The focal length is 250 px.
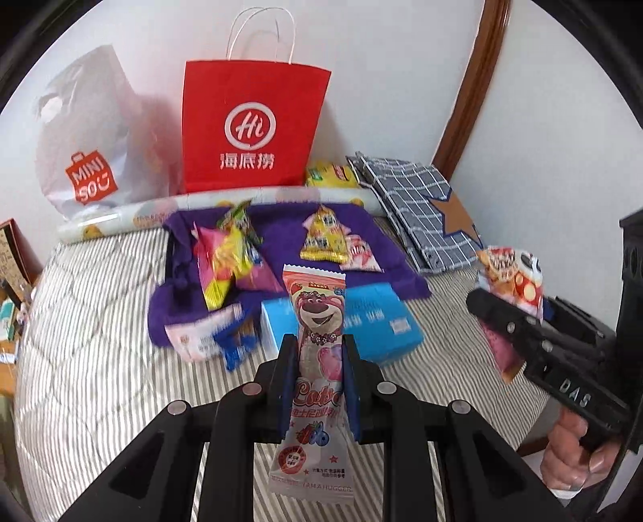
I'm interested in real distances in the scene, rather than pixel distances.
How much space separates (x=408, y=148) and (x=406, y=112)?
114 millimetres

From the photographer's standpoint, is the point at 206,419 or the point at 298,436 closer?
the point at 206,419

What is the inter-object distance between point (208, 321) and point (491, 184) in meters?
0.718

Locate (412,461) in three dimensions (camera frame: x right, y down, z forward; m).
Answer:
(0.023, 0.044, 0.044)

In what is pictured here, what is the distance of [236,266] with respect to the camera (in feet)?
0.852

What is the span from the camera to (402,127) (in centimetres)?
53.4

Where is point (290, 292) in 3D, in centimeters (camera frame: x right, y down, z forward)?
(-1.4, 0.7, 12.8)

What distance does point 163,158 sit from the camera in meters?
0.338

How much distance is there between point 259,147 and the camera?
36.8 centimetres

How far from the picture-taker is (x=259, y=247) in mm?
359

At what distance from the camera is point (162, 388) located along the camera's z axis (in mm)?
197

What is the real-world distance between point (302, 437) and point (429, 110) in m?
0.740

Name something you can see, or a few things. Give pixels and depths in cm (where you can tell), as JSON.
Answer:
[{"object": "purple cloth", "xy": [281, 237], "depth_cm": 38.4}, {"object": "red paper bag", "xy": [253, 125], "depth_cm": 33.2}, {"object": "long pink bear-print snack stick", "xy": [318, 321], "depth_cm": 11.5}, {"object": "striped bed", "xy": [101, 341]}, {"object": "rolled mat", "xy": [121, 219], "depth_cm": 29.4}, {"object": "blue box", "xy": [378, 321], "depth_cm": 24.0}]

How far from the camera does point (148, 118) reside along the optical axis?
287 mm

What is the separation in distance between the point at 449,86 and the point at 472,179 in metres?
0.286

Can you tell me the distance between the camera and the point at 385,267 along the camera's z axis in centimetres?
37.1

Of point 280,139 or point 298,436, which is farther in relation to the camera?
point 280,139

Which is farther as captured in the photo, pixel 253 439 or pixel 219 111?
pixel 219 111
